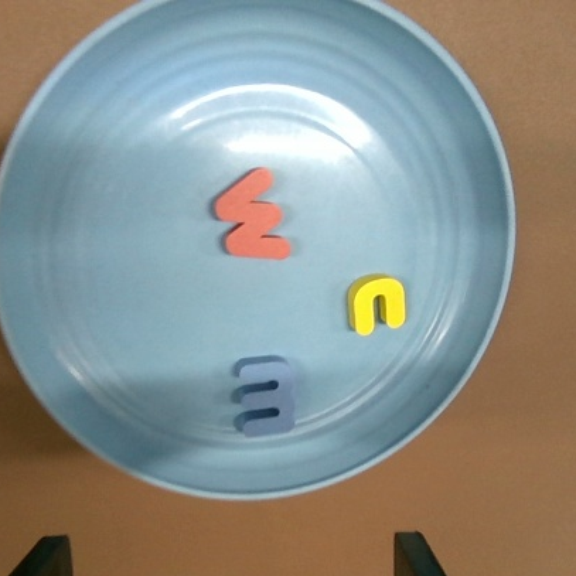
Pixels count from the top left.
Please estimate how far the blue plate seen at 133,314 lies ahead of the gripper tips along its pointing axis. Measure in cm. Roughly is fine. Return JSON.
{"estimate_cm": 7}

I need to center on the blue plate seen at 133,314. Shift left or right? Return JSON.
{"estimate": "left"}

